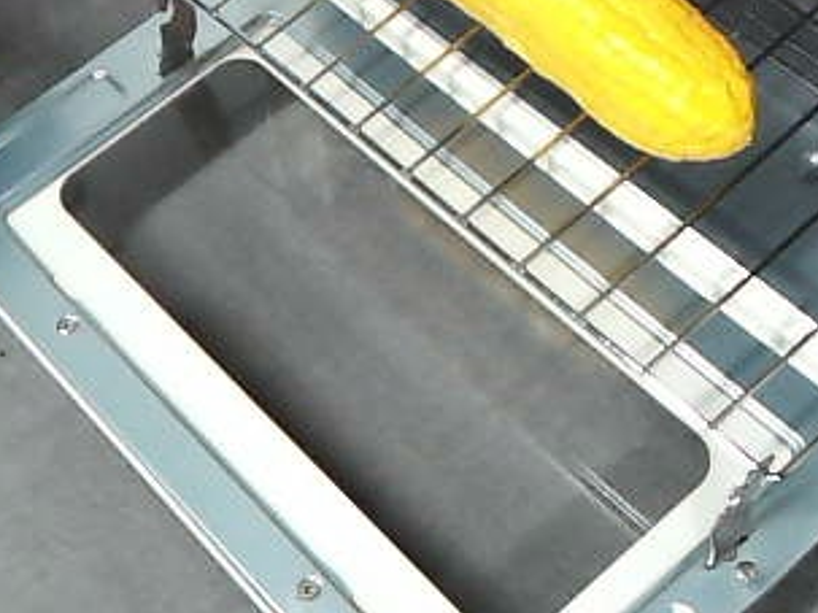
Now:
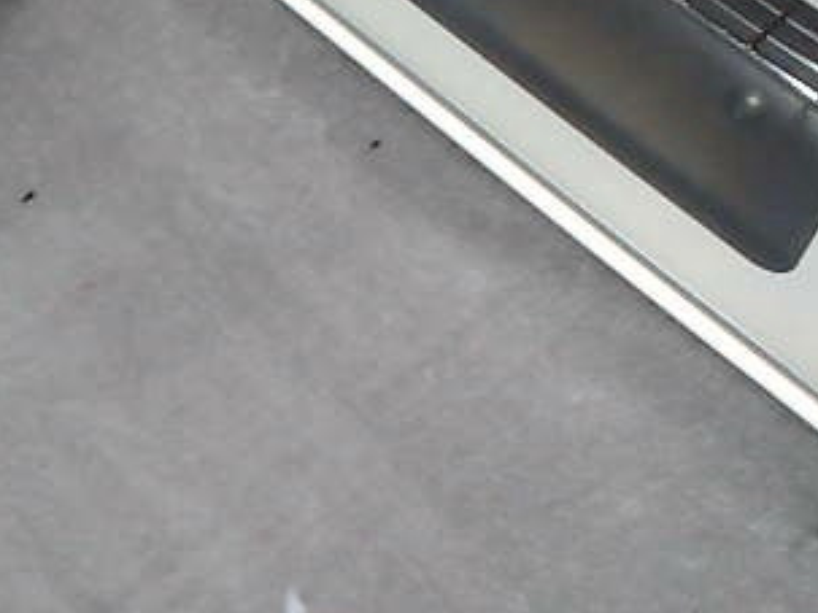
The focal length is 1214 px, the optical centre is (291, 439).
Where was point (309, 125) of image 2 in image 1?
[381, 184]
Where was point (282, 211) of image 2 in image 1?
[354, 265]
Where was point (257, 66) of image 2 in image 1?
[334, 128]
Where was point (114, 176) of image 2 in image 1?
[197, 232]
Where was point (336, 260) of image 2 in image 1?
[405, 311]
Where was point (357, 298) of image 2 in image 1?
[425, 347]
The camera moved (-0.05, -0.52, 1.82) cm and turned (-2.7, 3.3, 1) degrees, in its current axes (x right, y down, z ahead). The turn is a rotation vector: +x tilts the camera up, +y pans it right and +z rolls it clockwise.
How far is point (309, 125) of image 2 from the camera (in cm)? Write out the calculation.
In image 1: (381, 184)
Lens distortion: small
Corrected for the turn = (381, 184) rotated by (2.7, -3.3, -1) degrees = (307, 123)
Disparity in x = 307 − 309 = -2 px, too small to triangulate
Depth ≈ 42.8 cm
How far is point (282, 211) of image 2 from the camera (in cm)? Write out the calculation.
In image 1: (354, 265)
Lens distortion: small
Corrected for the turn = (354, 265) rotated by (2.7, -3.3, -1) degrees = (281, 206)
Disparity in y = 206 − 211 = -5 px, too small to triangulate
Depth ≈ 41.7 cm
